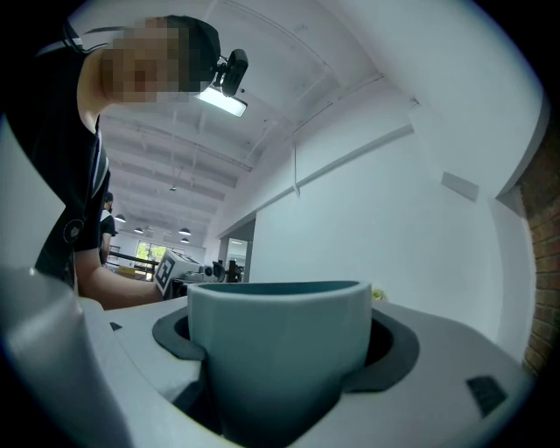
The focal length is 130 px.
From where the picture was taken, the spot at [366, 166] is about 0.863 meters away.
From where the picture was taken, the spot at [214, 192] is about 3.477 meters away.
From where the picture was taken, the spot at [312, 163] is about 1.248 meters away.
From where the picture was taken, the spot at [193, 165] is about 2.518 meters away.
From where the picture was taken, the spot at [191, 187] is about 3.079 meters away.
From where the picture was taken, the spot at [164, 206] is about 3.577 meters away.
